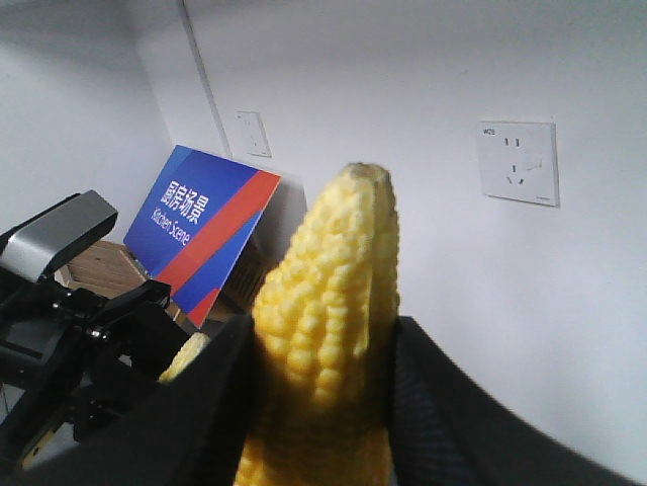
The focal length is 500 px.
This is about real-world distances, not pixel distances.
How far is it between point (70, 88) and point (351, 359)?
128.1 cm

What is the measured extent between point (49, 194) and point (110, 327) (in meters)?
1.041

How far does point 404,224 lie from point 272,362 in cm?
62.4

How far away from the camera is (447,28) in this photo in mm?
526

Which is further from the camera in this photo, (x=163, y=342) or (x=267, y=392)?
(x=163, y=342)

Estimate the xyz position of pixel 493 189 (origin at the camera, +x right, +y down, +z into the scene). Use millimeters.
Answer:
(194, -41, 562)

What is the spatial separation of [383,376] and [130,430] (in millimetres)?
53

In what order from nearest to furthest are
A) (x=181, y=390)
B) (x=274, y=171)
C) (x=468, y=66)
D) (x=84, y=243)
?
(x=181, y=390) < (x=84, y=243) < (x=468, y=66) < (x=274, y=171)

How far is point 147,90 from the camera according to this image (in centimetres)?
128.6

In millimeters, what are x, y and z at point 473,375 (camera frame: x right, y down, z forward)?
(228, 223, 751)

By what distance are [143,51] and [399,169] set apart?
0.844 metres

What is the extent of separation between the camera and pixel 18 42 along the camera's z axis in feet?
3.611

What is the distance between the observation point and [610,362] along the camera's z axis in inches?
21.72

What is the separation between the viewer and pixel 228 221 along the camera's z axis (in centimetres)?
93.2

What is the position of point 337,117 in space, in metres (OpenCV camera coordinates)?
(0.024, -0.161, 0.739)

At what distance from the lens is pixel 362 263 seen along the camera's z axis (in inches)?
3.98

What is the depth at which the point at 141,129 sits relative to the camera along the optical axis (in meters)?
1.299

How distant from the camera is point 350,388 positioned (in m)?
0.101

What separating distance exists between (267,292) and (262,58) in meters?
0.784

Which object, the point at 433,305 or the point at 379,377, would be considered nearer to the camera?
the point at 379,377

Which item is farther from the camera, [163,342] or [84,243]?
[163,342]

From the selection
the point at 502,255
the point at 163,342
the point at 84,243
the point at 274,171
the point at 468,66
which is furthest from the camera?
the point at 274,171

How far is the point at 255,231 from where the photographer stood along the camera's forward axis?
1.150 m
